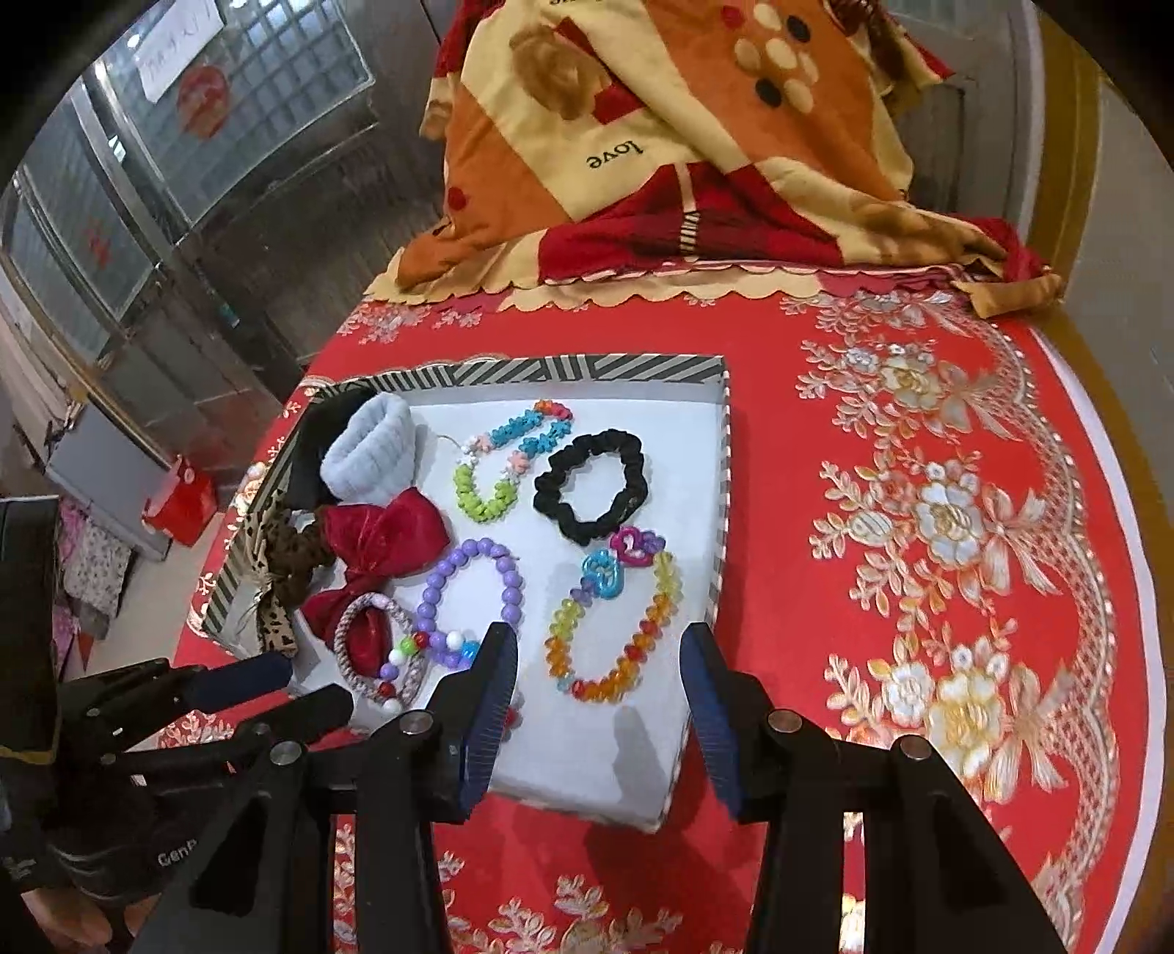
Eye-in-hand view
distance from camera to the red bow: 24 centimeters
width across the black scrunchie at (588, 445): 6 centimeters
distance the red bow at (397, 538) to the black scrunchie at (588, 445): 12 centimeters
